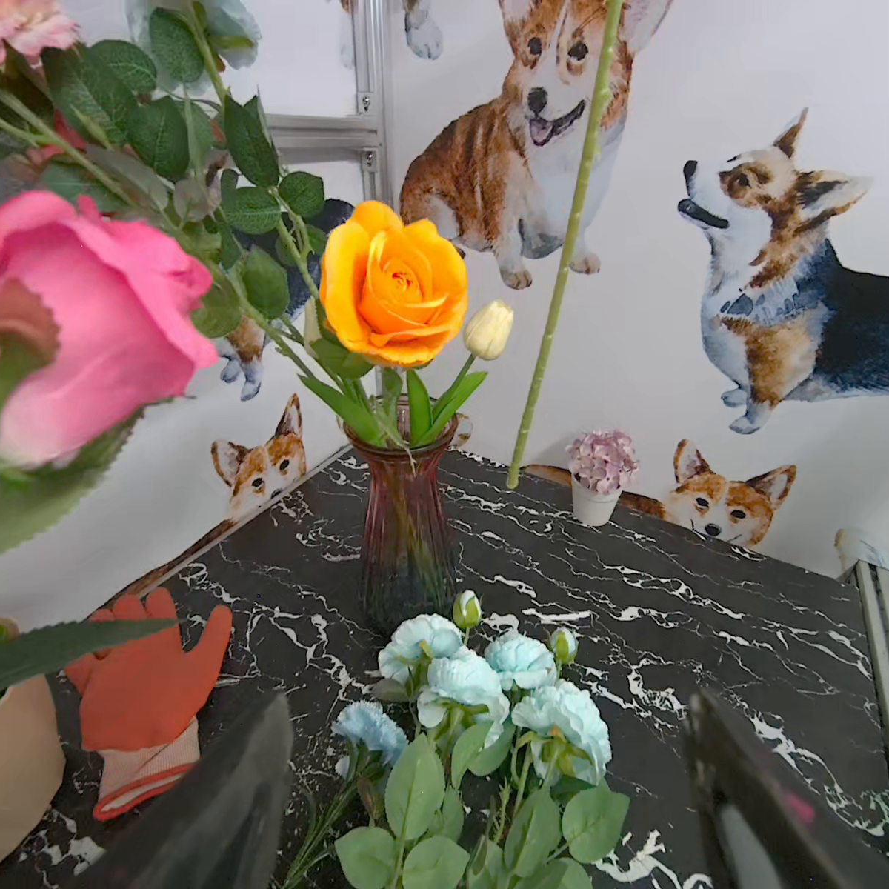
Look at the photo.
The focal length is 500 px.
Question: the orange rose how wide
I need it in cm.
Answer: 7.1

Question: Guess how far the vase at column 405, row 560 is from the lens. I need it in cm.
Answer: 45.1

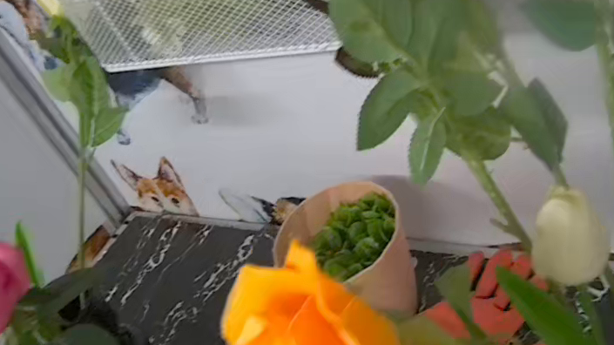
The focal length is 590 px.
Question: the bud at column 571, row 238 how wide
I need it in cm.
Answer: 3.2

Question: Guess how far the bud at column 571, row 238 is from the lens. I need it in cm.
Answer: 25.6

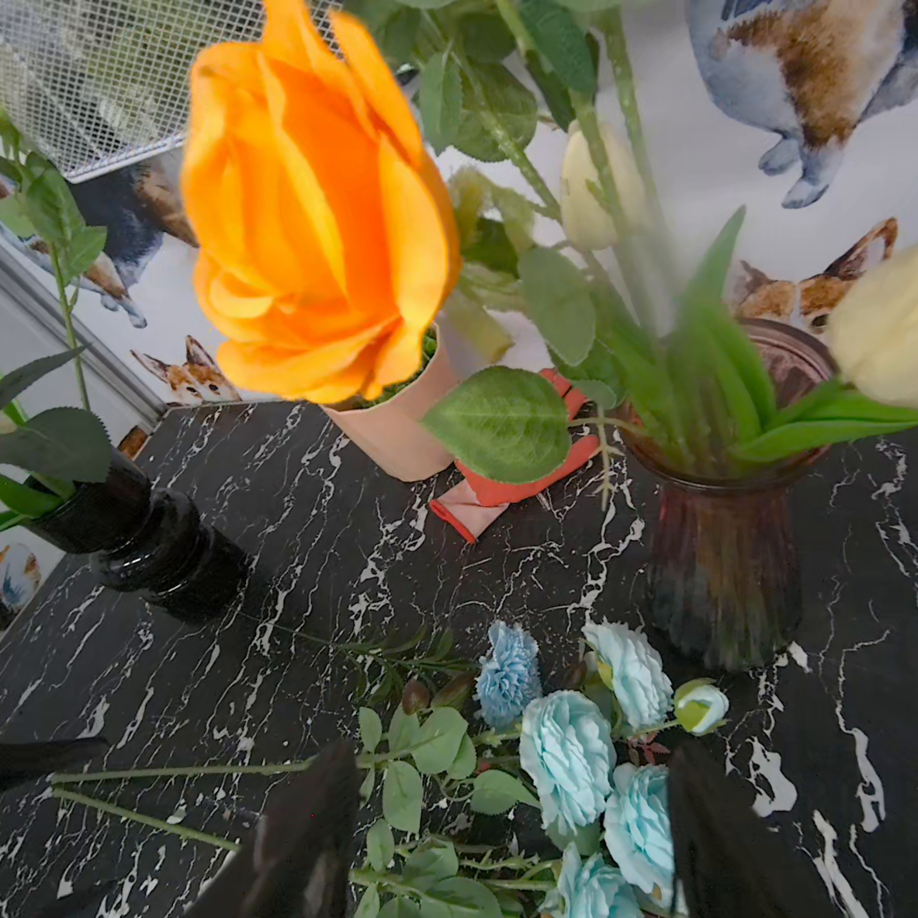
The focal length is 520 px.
Question: the aqua bloom at column 567, row 754 how wide
I need it in cm.
Answer: 5.0

Question: Guess how far the aqua bloom at column 567, row 754 is from the lens. I need it in cm.
Answer: 29.8

